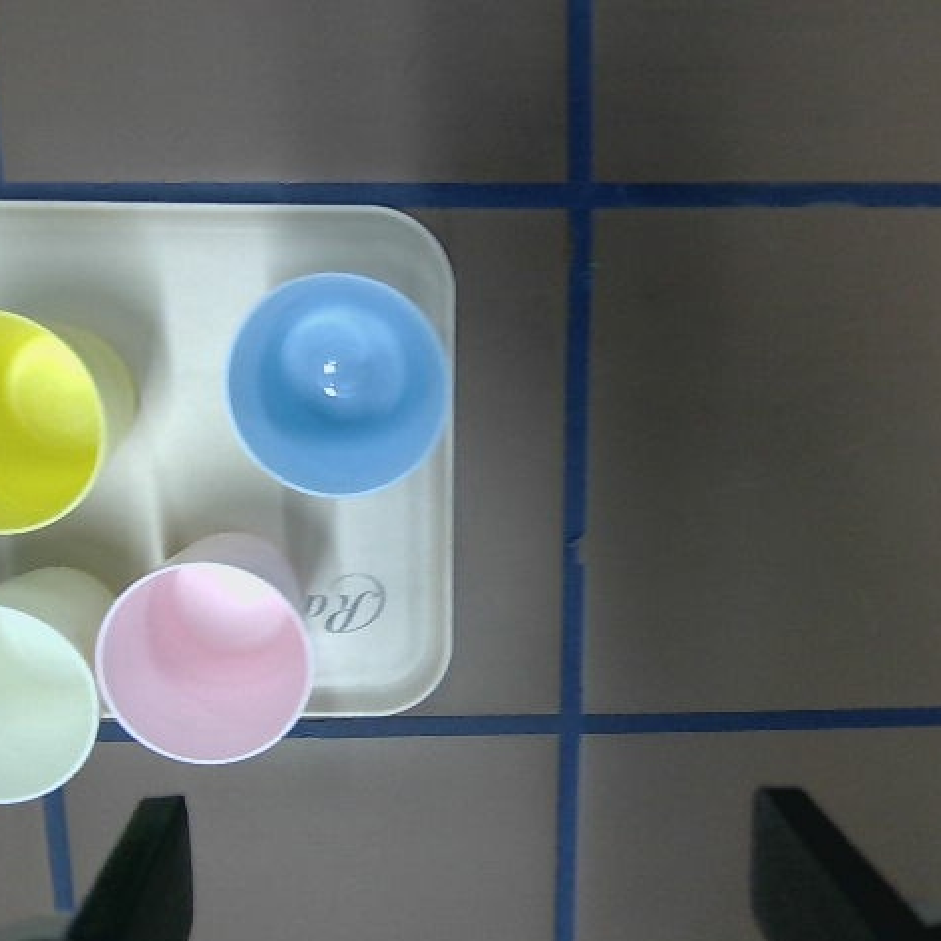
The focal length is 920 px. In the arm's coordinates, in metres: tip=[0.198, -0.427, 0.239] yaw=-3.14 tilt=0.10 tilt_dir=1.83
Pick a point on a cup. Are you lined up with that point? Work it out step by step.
Cup: at (203, 651)
Where the gripper would land: (408, 503)
Error right in the image ≈ -0.081 m
Error up in the image ≈ -0.046 m
Image right, in the arm's axes = (cos(yaw), sin(yaw)) = (cos(-3.14), sin(-3.14)) = (-1.000, -0.002)
Image up, in the arm's axes = (-sin(yaw), cos(yaw)) = (0.002, -1.000)
Move = error right × image right + error up × image up = -0.081 × (-1.000, -0.002) + (-0.046) × (0.002, -1.000) = (0.081, 0.046) m
Goal = tip + move = (0.198, -0.427) + (0.081, 0.046) = (0.279, -0.381) m
Distance to move = √(0.081² + 0.046²) = 0.093 m
Lined up (within 0.02 m)? 0.093 ≥ 0.02, so no
